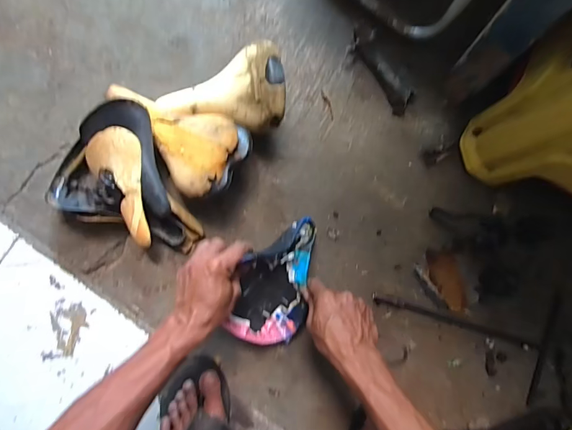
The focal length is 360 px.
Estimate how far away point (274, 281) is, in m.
0.508
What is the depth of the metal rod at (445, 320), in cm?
58.1
